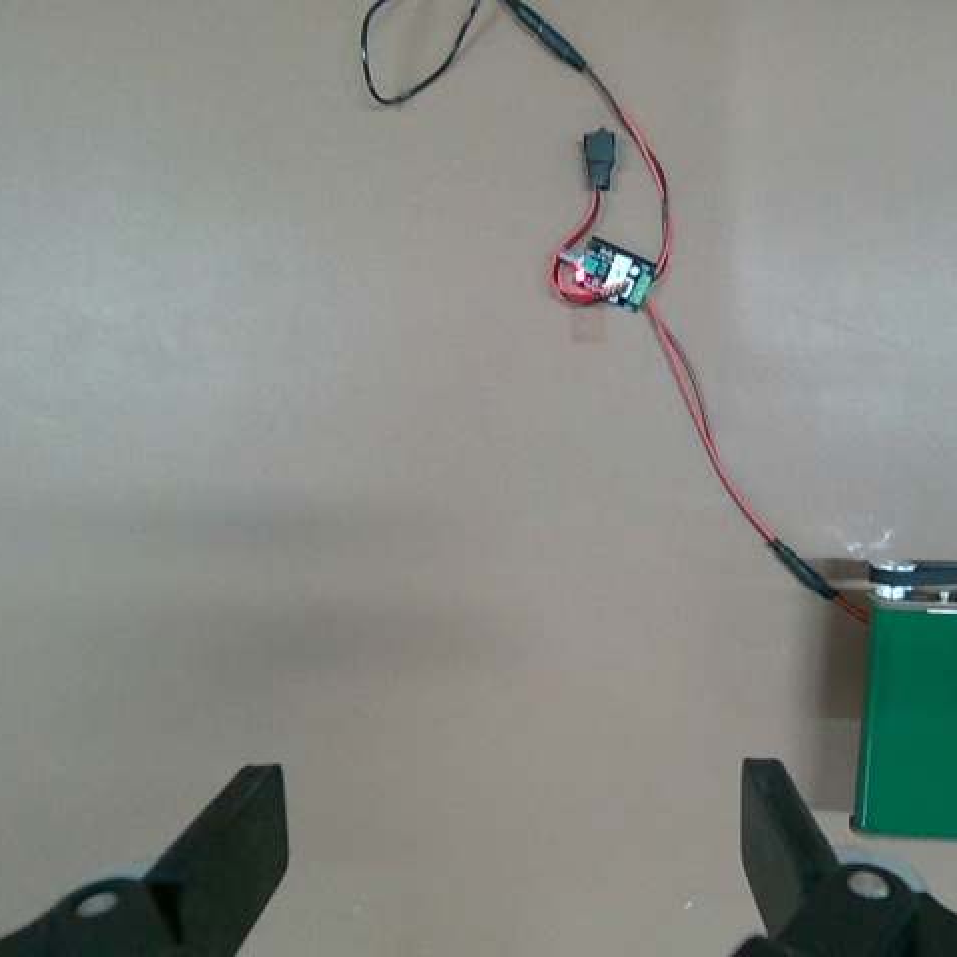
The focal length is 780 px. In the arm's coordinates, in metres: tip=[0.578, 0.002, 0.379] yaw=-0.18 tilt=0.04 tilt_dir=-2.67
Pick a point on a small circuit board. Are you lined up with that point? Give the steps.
Small circuit board: at (611, 274)
Going straight down, the gripper lands at: (569, 513)
Error right in the picture ~ 0.031 m
Error up in the picture ~ 0.165 m
Picture right, in the arm's axes = (cos(yaw), sin(yaw)) = (cos(-0.18), sin(-0.18)) = (0.984, -0.179)
Picture up, in the arm's axes = (-sin(yaw), cos(yaw)) = (0.179, 0.984)
Move = error right * picture right + error up * picture up = 0.031 * (0.984, -0.179) + 0.165 * (0.179, 0.984) = (0.060, 0.157) m
Goal = tip + move = (0.578, 0.002) + (0.060, 0.157) = (0.638, 0.159) m
Distance to move = sqrt(0.060**2 + 0.157**2) = 0.168 m
Lined up (within 0.02 m)? 0.168 >= 0.02, so no
